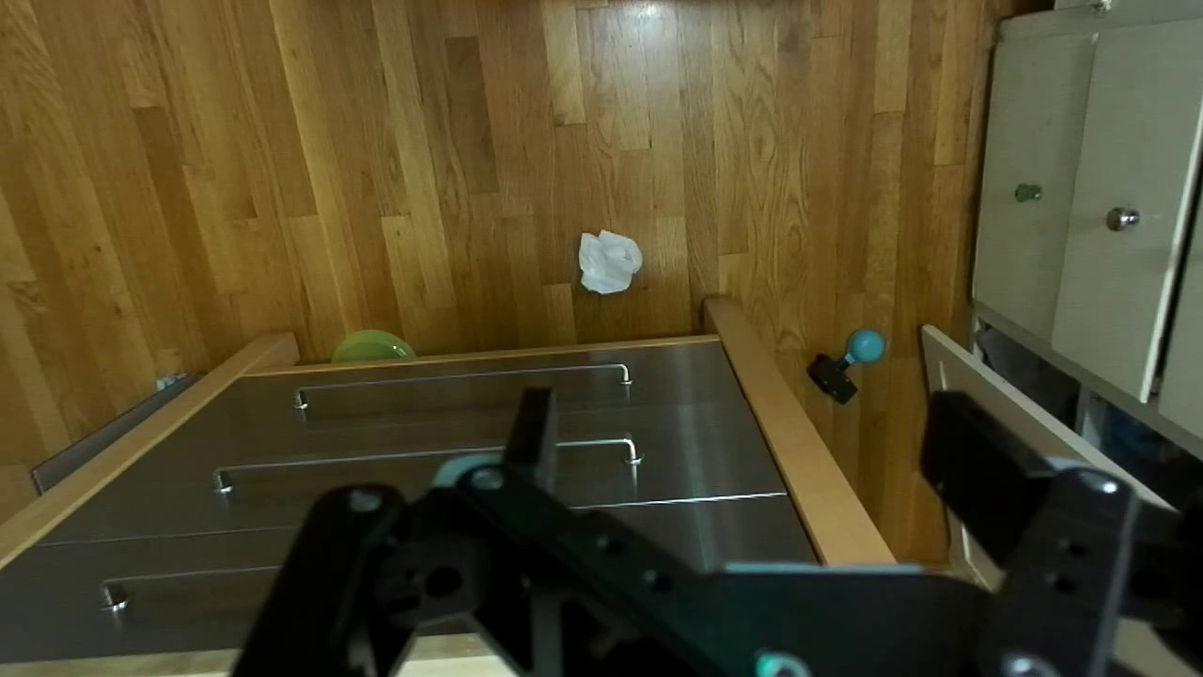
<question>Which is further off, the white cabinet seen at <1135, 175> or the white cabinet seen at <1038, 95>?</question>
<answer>the white cabinet seen at <1038, 95></answer>
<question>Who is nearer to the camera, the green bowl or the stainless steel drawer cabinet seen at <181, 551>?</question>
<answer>the stainless steel drawer cabinet</answer>
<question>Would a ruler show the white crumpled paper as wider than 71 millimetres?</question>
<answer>yes</answer>
